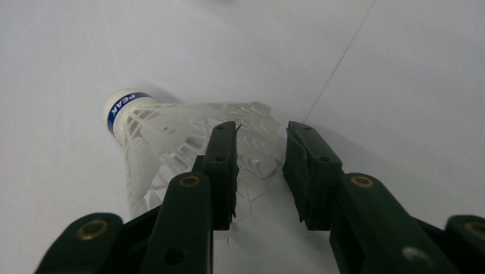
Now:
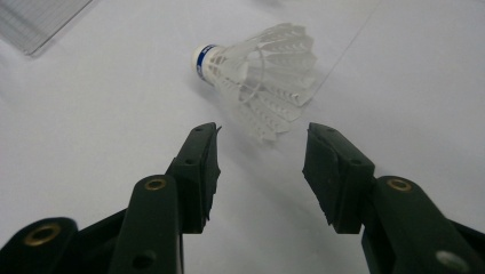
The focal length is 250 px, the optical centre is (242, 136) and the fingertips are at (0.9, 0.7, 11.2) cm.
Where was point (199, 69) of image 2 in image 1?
[110, 125]
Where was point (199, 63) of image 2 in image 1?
[111, 118]
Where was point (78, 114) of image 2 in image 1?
out of view
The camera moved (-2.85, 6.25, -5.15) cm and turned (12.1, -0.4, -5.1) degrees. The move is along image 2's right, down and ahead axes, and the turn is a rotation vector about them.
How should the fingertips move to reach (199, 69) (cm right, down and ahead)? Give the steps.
Same point in image 1: (110, 125)
Lens distortion: small
With the camera's turn undone = (110, 125) rotated by (-12.1, 0.4, 5.1) degrees = (110, 166)
Disparity in y = 166 - 69 = 97 px
Pixels from centre = 166 - 136 = 30 px
Depth = (focal length * move down - pixels from centre * move ahead) / disparity = (250 * 6.25 - 30 * (-5.15)) / 97 = (1562.5 - (-154.5)) / 97 = 1717 / 97 = 17.7 cm
Right of the camera = (x - centre x) * depth / focal length = (199 - 242) * 17.7 / 250 = -3.0 cm
Down from the camera = (y - centre y) * depth / focal length = (69 - 136) * 17.7 / 250 = -4.7 cm
Offset = (right, down, depth) - fingertips = (-3.0, -4.7, 17.7) - (0.9, 0.7, 11.2) = (-3.9, -5.4, 6.5) cm
Between the fingers? no
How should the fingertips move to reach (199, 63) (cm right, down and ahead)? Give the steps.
Same point in image 1: (111, 118)
Lens distortion: small
With the camera's turn undone = (111, 118) rotated by (-12.1, 0.4, 5.1) degrees = (113, 159)
Disparity in y = 159 - 63 = 96 px
Pixels from centre = 159 - 136 = 23 px
Depth = (focal length * move down - pixels from centre * move ahead) / disparity = (250 * 6.25 - 23 * (-5.15)) / 96 = (1562.5 - (-118.45)) / 96 = 1680.95 / 96 = 17.5 cm
Right of the camera = (x - centre x) * depth / focal length = (199 - 242) * 17.5 / 250 = -3.0 cm
Down from the camera = (y - centre y) * depth / focal length = (63 - 136) * 17.5 / 250 = -5.1 cm
Offset = (right, down, depth) - fingertips = (-3.0, -5.1, 17.5) - (0.9, 0.7, 11.2) = (-3.9, -5.8, 6.3) cm
Between the fingers? no
